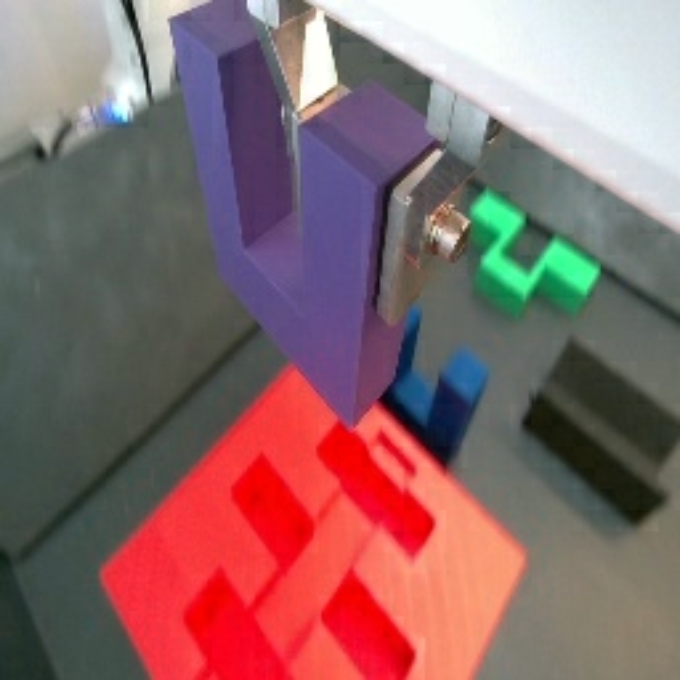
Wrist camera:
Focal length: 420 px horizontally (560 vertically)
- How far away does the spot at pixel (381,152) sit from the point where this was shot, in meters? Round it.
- Roughly 0.12 m
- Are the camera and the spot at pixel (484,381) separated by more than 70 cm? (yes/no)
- No
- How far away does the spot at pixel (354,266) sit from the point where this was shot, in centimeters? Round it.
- Roughly 13 cm
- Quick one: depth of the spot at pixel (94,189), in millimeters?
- Roughly 382 mm
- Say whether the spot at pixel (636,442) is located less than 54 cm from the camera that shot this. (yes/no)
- Yes
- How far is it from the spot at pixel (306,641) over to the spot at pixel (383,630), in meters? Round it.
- Roughly 0.07 m
